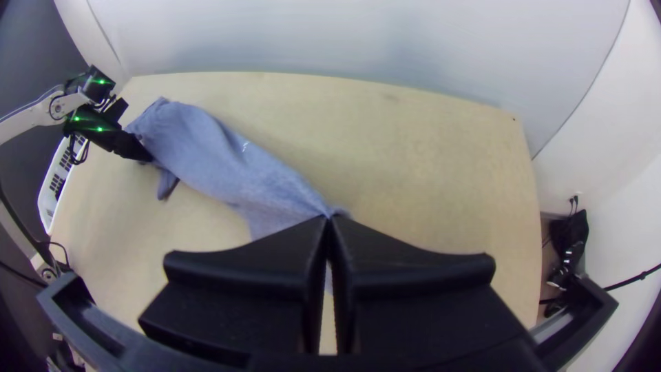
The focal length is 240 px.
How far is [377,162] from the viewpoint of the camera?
371 mm

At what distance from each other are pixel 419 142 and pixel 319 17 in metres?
0.365

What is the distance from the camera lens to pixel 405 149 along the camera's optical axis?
0.382 m

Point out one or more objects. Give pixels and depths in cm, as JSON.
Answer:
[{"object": "t-shirt", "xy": [227, 161], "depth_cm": 34.6}]

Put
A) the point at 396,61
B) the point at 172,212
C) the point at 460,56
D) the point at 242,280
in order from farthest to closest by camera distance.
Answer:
the point at 396,61 → the point at 460,56 → the point at 172,212 → the point at 242,280

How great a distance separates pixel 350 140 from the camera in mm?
396

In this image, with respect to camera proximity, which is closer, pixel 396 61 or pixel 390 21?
pixel 390 21

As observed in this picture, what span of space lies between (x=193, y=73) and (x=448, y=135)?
2.130 feet

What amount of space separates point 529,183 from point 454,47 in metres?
0.343

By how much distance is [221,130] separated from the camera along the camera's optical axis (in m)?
0.373

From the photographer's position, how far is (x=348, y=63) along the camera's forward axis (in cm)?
58.4

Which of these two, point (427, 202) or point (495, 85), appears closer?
point (427, 202)

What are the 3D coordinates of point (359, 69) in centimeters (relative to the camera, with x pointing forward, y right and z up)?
(59.2, 7.6, 23.4)

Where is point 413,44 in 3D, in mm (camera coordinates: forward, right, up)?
(487, 193, 267)

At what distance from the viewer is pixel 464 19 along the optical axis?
1.272 ft

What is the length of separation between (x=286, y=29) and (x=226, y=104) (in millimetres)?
245

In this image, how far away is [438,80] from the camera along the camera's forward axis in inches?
21.72

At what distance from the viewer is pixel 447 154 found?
0.371 metres
